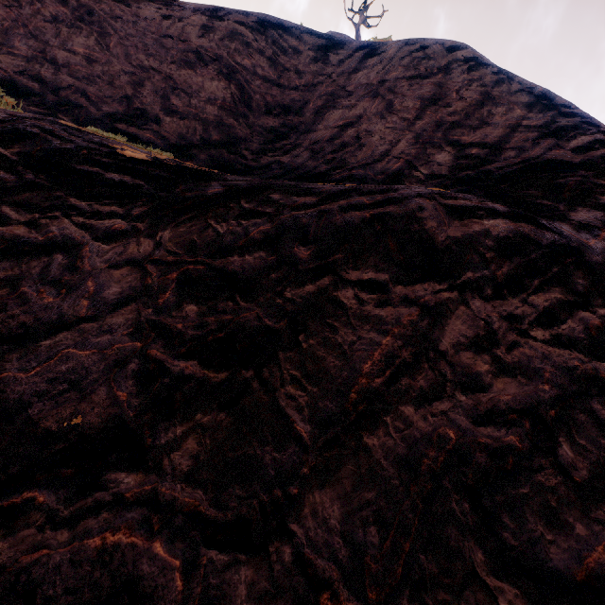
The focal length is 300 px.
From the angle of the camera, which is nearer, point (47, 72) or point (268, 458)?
point (268, 458)

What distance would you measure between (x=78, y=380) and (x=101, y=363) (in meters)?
0.16

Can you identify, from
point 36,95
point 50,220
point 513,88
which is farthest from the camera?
point 513,88

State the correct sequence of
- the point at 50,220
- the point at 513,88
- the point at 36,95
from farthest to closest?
the point at 513,88 > the point at 36,95 > the point at 50,220

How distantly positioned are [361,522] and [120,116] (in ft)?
27.3

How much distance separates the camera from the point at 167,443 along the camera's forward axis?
178cm

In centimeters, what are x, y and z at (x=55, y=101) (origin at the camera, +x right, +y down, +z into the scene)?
(-505, -411, 618)

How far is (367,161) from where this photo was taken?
5.97 m

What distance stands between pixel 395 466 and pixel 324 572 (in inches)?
25.0

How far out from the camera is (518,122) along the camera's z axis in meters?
5.90

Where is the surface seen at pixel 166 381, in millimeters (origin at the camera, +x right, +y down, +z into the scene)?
(-909, 529, 2027)

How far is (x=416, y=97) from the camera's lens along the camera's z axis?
6781mm

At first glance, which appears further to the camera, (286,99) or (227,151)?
(286,99)

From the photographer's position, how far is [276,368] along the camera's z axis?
218 cm

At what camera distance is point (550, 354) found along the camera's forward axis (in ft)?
7.19

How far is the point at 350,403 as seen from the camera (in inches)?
79.0

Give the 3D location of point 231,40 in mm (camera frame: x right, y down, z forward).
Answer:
(-1950, -7168, 8266)

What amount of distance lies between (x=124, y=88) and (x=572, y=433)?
962 centimetres

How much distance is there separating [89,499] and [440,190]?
13.3 ft

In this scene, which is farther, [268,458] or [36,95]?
[36,95]

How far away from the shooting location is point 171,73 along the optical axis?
24.6ft

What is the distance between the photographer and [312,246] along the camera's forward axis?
9.70 feet

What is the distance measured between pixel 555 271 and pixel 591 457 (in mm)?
1515
